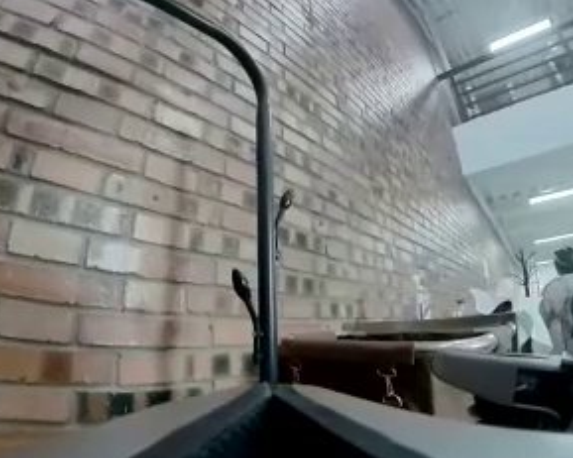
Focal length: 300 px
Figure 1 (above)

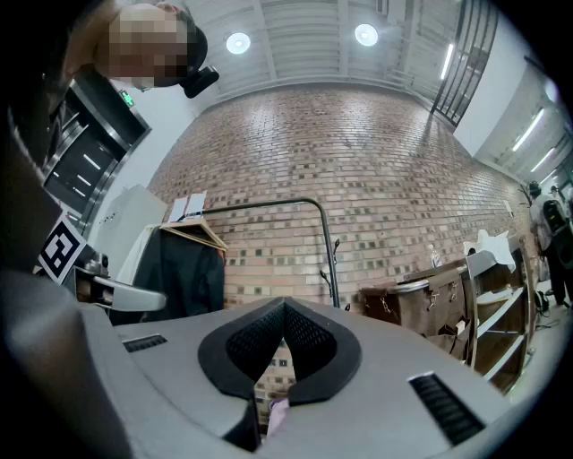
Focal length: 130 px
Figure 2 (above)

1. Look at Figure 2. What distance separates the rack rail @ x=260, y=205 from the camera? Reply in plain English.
The distance between the lens and the rack rail @ x=260, y=205 is 30.7 in.
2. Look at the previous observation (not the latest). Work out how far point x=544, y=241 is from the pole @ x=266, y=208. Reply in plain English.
The direct distance between point x=544, y=241 and the pole @ x=266, y=208 works out to 253.2 in.
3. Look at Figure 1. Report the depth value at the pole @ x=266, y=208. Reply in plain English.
The pole @ x=266, y=208 sits 16.4 in from the camera.
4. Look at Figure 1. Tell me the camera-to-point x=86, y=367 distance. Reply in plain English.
Point x=86, y=367 has a depth from the camera of 15.2 in.
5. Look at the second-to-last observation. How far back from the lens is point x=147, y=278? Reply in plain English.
The camera sees point x=147, y=278 at a depth of 19.5 in.
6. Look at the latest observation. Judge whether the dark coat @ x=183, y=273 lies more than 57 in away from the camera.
No
